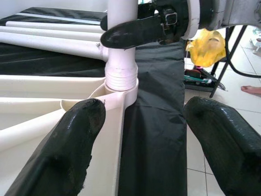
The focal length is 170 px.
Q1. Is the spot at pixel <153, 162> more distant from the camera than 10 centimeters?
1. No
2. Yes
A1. 2

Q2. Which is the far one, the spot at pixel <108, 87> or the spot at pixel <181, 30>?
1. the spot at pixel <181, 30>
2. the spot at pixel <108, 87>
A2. 2

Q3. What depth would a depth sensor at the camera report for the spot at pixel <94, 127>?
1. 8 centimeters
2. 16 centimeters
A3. 1

